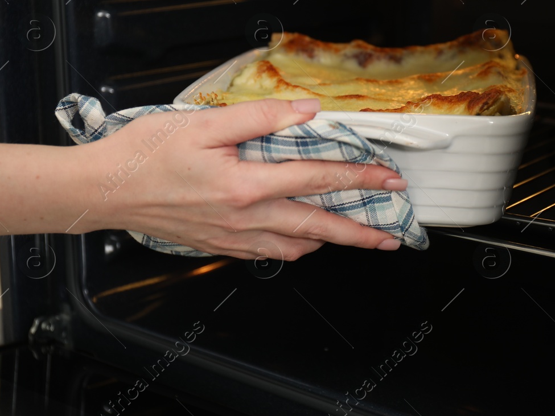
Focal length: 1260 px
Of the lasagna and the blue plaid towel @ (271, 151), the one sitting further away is the lasagna.
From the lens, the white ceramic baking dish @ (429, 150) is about 28.5 inches away.
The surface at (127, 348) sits 34.7 inches from the camera.
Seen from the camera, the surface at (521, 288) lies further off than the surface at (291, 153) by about 11.8 inches.
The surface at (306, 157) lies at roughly 27.8 inches from the camera.
